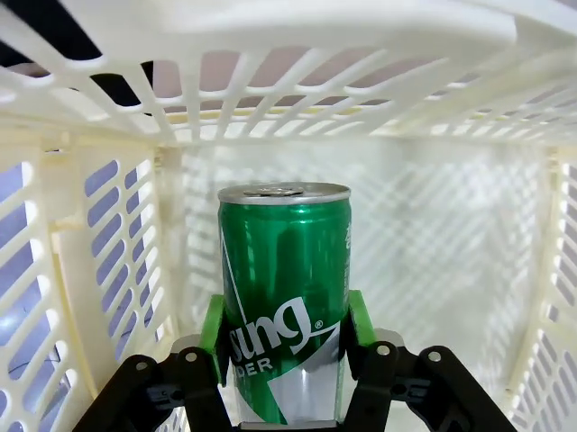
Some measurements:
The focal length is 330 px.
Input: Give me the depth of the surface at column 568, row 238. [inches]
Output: approx. 5.6 in
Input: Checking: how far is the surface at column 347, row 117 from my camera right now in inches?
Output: approx. 4.5 in
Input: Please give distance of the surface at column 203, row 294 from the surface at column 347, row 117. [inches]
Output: approx. 5.0 in
